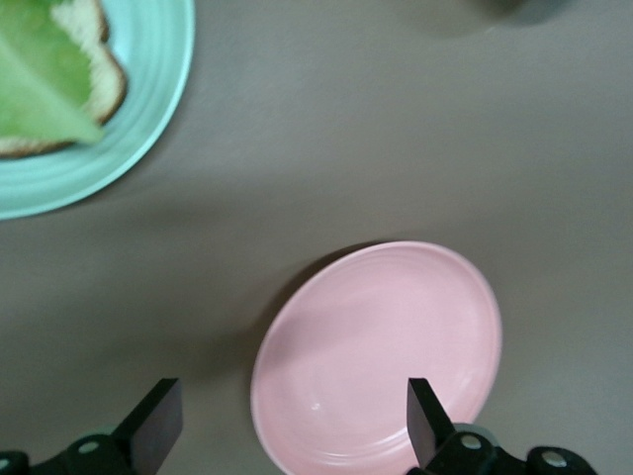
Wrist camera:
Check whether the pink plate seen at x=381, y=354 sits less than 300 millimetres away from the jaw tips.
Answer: Yes.
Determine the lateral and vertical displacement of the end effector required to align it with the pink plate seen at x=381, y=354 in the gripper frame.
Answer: Right 58 millimetres and down 37 millimetres.
